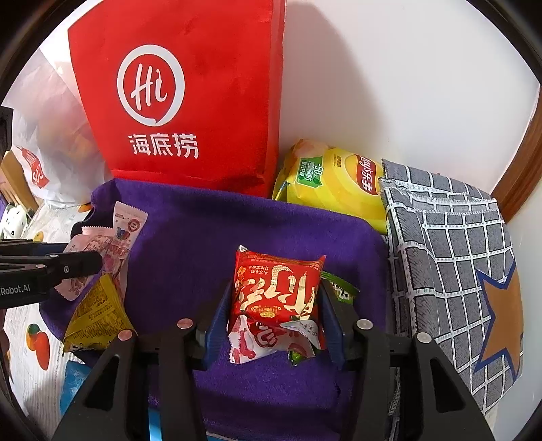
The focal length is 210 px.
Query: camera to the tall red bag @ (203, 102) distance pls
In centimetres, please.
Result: ~13.6 centimetres.
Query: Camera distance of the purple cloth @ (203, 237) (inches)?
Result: ~8.3 inches.
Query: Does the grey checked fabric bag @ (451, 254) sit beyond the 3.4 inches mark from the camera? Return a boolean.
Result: True
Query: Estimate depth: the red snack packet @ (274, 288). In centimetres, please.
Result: ~9.3 centimetres.
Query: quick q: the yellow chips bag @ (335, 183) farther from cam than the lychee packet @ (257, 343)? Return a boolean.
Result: True
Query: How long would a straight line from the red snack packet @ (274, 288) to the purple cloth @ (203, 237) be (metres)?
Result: ~0.141 metres.
